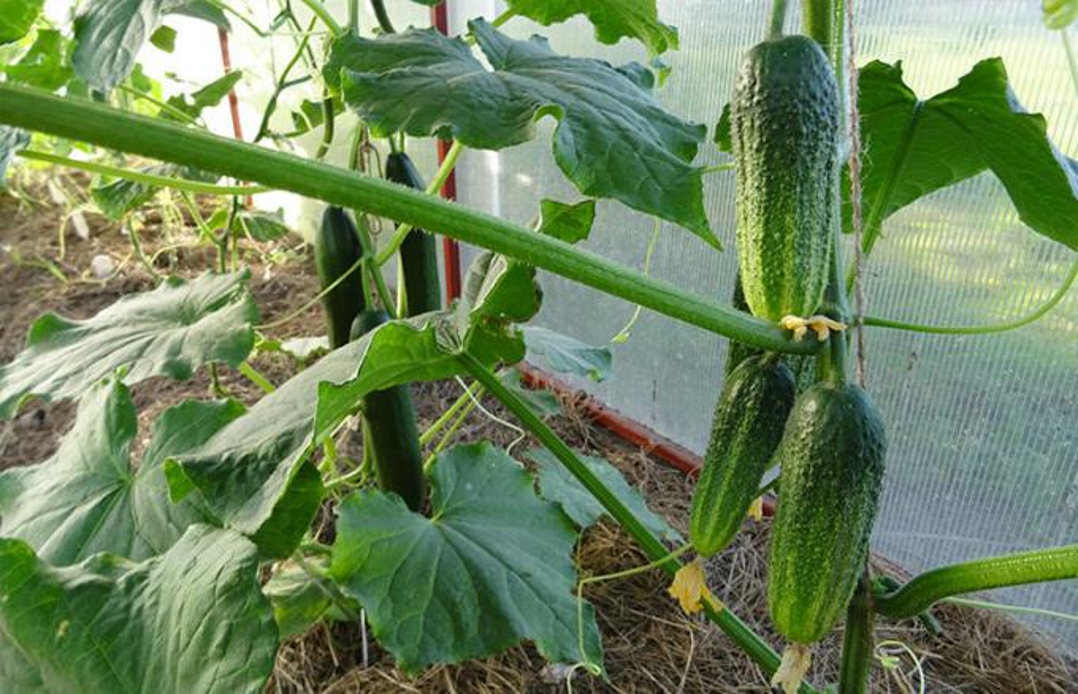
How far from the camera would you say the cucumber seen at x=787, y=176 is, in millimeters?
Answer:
The cucumber seen at x=787, y=176 sits about 460 millimeters away.
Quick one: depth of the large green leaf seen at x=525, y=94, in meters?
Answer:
It's 0.584 meters away.
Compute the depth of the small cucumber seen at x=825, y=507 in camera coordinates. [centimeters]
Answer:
45.8 centimeters or so.
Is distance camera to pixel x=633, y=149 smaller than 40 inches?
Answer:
Yes
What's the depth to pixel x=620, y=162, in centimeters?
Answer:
The camera is 56.4 centimeters from pixel x=620, y=162.
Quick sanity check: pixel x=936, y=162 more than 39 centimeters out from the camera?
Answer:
Yes
